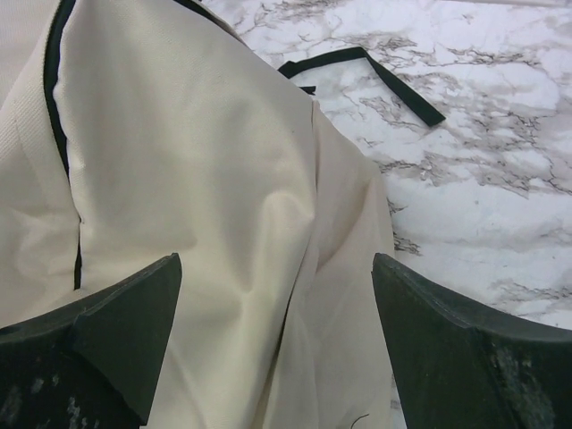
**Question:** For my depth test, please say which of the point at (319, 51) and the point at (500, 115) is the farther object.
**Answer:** The point at (319, 51).

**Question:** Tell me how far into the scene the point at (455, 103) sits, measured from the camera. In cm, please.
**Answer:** 41.5 centimeters.

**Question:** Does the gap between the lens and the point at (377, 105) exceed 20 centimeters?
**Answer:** Yep.

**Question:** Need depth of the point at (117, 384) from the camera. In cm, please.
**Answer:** 9.4 centimeters.

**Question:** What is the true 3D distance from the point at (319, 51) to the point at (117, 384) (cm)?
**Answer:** 52.3 centimeters.

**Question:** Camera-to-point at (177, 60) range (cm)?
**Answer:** 15.7 centimeters.

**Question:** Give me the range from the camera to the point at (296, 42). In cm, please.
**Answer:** 54.1 centimeters.

